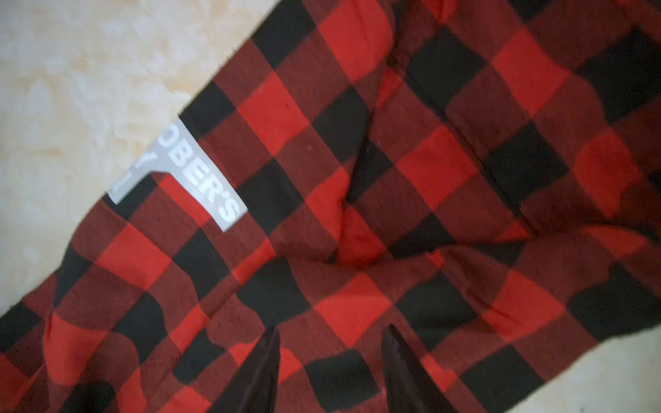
Operator: Should someone behind the camera, looking the same way, grab the label seen at <175, 155> with their left or right hand if they want to reach across their body?
Robot: right
Operator: Suppose the planner mirrors the frame horizontally. Which side, left or right, holds the label seen at <175, 155>?
Robot: right
